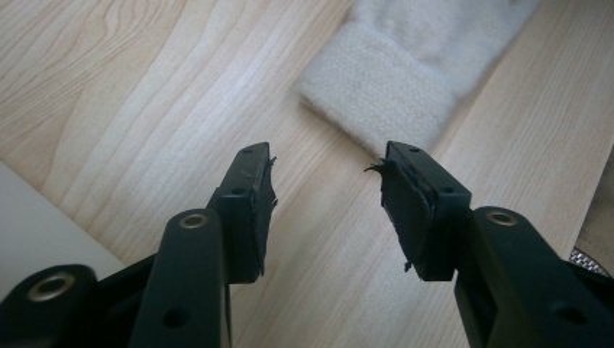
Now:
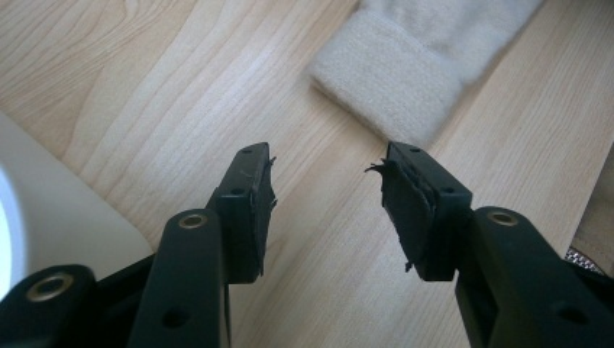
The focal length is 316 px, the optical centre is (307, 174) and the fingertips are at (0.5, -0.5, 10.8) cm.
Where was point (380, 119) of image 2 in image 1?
[371, 138]
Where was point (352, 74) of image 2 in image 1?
[342, 91]
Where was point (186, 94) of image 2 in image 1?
[170, 115]
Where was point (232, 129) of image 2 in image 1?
[219, 151]
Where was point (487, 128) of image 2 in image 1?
[482, 141]
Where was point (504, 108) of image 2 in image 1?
[499, 119]
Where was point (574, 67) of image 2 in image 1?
[569, 74]
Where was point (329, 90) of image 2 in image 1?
[318, 108]
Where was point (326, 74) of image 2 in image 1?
[315, 92]
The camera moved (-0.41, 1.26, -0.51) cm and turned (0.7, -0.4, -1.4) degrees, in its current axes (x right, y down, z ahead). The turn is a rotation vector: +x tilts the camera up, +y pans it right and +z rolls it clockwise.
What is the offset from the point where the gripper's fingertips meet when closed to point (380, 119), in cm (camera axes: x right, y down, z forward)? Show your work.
Same point in image 1: (371, 138)
Lens distortion: small
With the camera's turn undone = (371, 138) rotated by (-0.7, 0.4, 1.4) degrees = (374, 143)
Disparity in y = 143 − 119 = 24 px
Pixels from centre = 143 − 174 = -31 px
Depth = (focal length × move down − pixels from centre × move ahead) / disparity = (316 × 1.26 − (-31) × (-0.51)) / 24 = (398.16 − 15.81) / 24 = 382.35 / 24 = 15.9 cm
Right of the camera = (x − centre x) × depth / focal length = (380 − 307) × 15.9 / 316 = 3.7 cm
Down from the camera = (y − centre y) × depth / focal length = (119 − 174) × 15.9 / 316 = -2.8 cm
Offset = (right, down, depth) − fingertips = (3.7, -2.8, 15.9) − (0.5, -0.5, 10.8) = (3.2, -2.3, 5.1) cm
Would closing now pinch that exact spot? no
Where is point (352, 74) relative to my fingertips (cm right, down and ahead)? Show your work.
Same point in image 1: (342, 91)
Lens distortion: small
With the camera's turn undone = (342, 91) rotated by (-0.7, 0.4, 1.4) degrees = (346, 96)
Disparity in y = 96 − 74 = 22 px
Pixels from centre = 96 − 174 = -78 px
Depth = (focal length × move down − pixels from centre × move ahead) / disparity = (316 × 1.26 − (-78) × (-0.51)) / 22 = (398.16 − 39.78) / 22 = 358.38 / 22 = 16.3 cm
Right of the camera = (x − centre x) × depth / focal length = (352 − 307) × 16.3 / 316 = 2.3 cm
Down from the camera = (y − centre y) × depth / focal length = (74 − 174) × 16.3 / 316 = -5.2 cm
Offset = (right, down, depth) − fingertips = (2.3, -5.2, 16.3) − (0.5, -0.5, 10.8) = (1.8, -4.7, 5.5) cm
Would closing now pinch that exact spot? no
